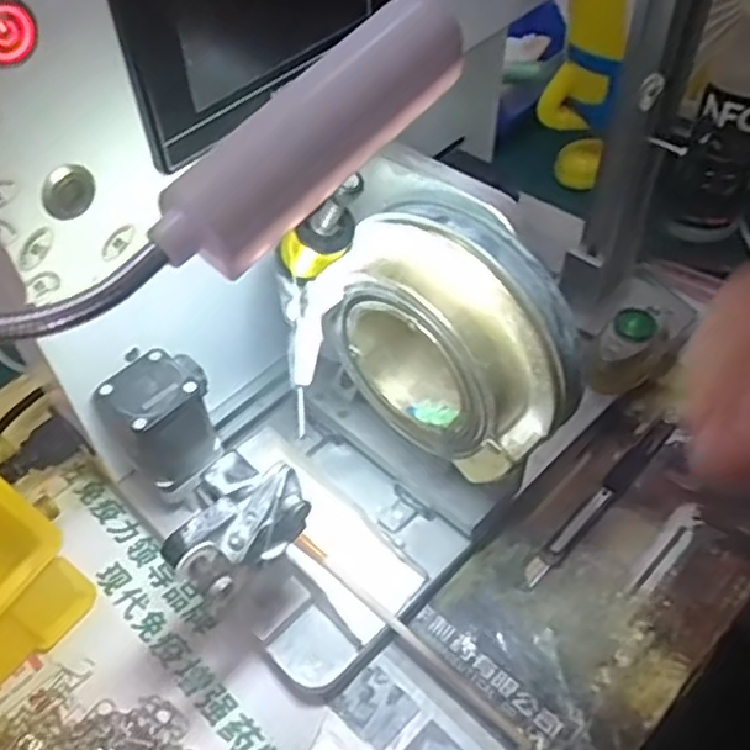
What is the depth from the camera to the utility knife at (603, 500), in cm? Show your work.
Edge pixels: (668, 423), (524, 585)
Physical size parallel to the image plane ≈ 12.6 cm
Apparent size = √((668 - 524)² + (585 - 423)²) = 217 px
Focal length ≈ 750 px
Distance from the camera = focal length × physical size / apparent size = 750 × 12.6 / 217 = 43.5 cm
